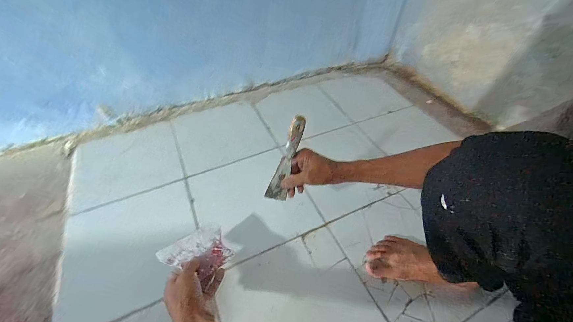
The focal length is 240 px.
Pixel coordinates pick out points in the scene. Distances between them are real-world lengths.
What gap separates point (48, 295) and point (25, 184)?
0.37 m

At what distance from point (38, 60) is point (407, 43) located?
1.27m

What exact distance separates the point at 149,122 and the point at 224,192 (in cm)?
42.1

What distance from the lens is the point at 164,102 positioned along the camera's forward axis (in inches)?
34.44

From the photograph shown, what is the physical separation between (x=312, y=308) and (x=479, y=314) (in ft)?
1.07

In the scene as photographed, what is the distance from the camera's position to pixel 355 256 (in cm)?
57.3

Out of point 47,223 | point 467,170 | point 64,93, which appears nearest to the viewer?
point 467,170

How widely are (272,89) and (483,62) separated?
0.77 m

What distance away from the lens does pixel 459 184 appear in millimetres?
328

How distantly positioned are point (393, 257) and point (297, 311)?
0.791 feet

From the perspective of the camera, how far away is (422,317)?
0.49 m

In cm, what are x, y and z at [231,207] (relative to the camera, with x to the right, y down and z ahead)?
(-14.9, 12.8, 65.8)

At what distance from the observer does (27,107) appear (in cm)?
71.6

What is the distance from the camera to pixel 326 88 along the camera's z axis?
3.547ft

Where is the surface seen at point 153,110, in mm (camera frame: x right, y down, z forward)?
(-481, -182, 875)

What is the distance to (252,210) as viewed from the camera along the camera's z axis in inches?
25.89

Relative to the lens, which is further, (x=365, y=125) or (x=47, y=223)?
(x=365, y=125)

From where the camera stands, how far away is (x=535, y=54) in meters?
0.70

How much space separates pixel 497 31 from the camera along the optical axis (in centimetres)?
79.5

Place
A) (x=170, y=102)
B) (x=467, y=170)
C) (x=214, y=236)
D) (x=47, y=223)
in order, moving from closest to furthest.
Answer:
(x=467, y=170) < (x=214, y=236) < (x=47, y=223) < (x=170, y=102)

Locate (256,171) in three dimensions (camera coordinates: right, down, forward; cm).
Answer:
(-8.9, 3.1, 72.0)

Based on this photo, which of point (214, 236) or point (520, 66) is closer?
point (214, 236)
